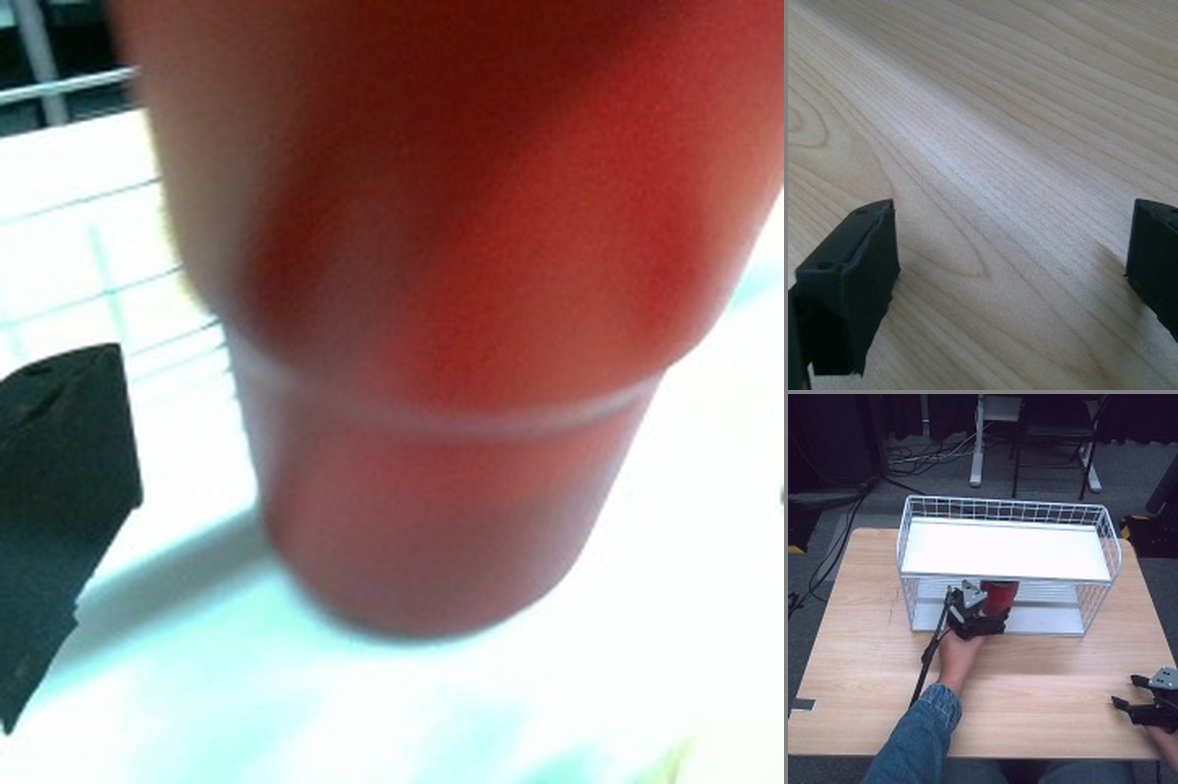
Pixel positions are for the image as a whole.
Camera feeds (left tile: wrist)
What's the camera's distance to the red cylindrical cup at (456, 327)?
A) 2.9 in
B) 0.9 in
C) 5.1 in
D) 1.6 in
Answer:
A
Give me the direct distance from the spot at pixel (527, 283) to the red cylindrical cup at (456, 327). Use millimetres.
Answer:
9 mm
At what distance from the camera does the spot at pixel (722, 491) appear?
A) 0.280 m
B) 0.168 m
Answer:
B
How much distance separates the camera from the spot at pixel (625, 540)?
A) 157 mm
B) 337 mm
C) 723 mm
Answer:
A
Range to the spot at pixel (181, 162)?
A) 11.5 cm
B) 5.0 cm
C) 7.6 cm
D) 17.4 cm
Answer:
C
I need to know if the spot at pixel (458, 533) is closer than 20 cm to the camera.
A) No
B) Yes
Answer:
B
